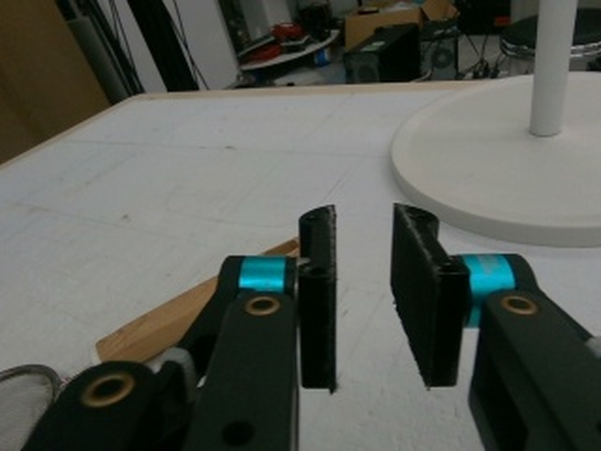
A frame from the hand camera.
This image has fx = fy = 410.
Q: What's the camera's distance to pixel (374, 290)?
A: 20.6 cm
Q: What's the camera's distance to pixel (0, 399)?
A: 20.9 cm
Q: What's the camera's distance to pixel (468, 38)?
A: 241.1 cm
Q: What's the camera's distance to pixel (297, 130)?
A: 39.5 cm
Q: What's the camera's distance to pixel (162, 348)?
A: 20.1 cm
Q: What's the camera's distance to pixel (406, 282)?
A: 9.4 cm
